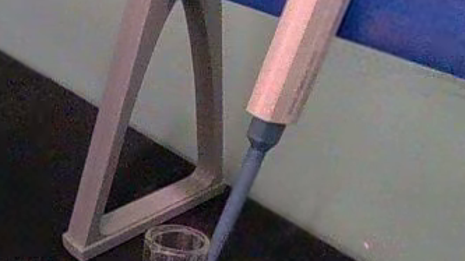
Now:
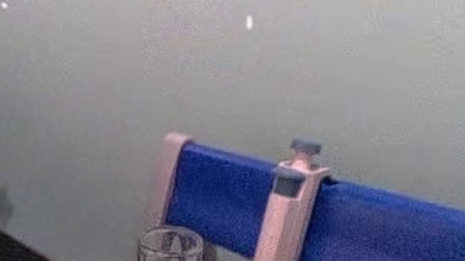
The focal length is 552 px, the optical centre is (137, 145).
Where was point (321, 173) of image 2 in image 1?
out of view
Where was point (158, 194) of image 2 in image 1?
out of view
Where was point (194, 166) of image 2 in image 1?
out of view
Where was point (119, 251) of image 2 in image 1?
[102, 52]
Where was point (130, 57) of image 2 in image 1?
out of view
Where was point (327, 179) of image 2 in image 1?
out of view
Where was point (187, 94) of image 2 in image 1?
out of view
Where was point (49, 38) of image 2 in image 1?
out of view
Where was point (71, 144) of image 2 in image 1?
out of view
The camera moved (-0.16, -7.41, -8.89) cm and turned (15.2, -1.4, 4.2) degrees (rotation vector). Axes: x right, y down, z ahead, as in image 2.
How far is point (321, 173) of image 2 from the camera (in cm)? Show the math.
Match in image 1: out of view, so can't triangulate
Estimated depth ≈ 34.3 cm
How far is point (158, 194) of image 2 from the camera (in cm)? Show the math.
Match in image 1: out of view, so can't triangulate
Estimated depth ≈ 44.3 cm
